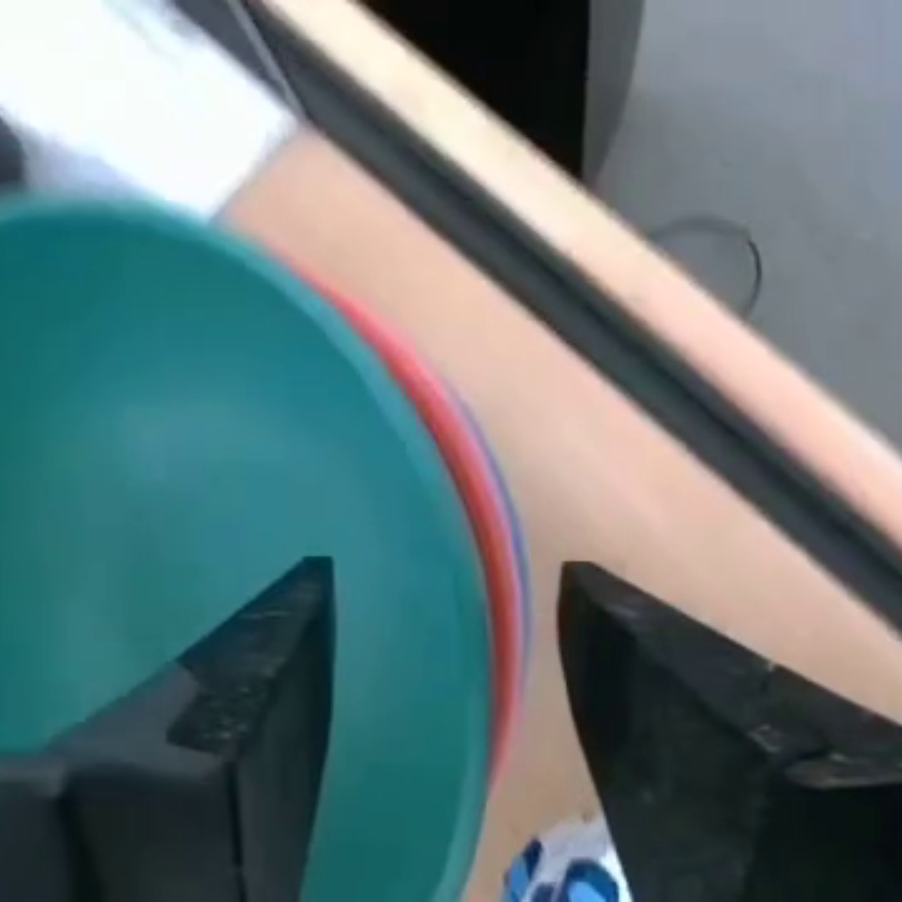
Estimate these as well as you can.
the teal bowl at pixel <91, 424> side relative to gripper (left/right) - Left.
depth reading for the teal bowl at pixel <91, 424> - 19.1cm.
